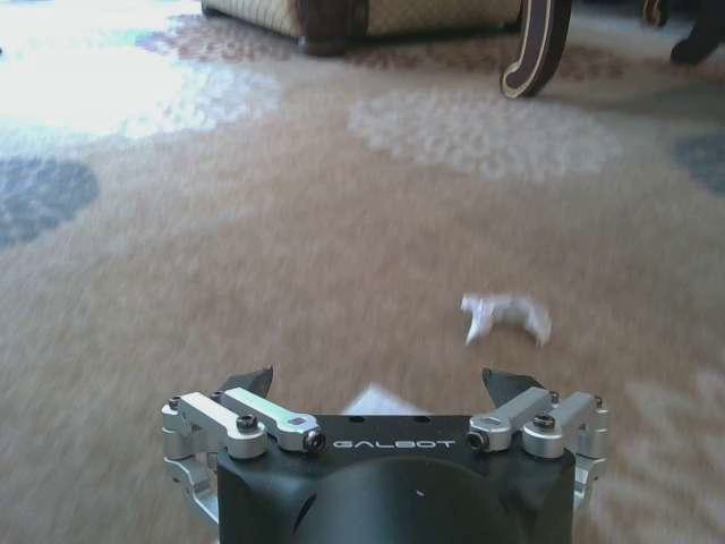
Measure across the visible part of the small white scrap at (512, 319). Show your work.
True size ≈ 6.2 cm
Edge pixels: (471, 318), (550, 320)
Size in pixels = √((550 - 471)² + (320 - 318)²) = 79 px
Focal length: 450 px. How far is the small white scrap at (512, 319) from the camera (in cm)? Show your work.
Distance from the camera = focal length · true size / size in pixels = 450 · 6.2 / 79 = 35.3 cm
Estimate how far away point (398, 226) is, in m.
0.48
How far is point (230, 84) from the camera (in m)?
0.91
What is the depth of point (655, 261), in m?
0.44
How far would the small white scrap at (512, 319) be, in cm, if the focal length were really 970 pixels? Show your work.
Distance from the camera = focal length · true size / size in pixels = 970 · 6.2 / 79 = 76.1 cm
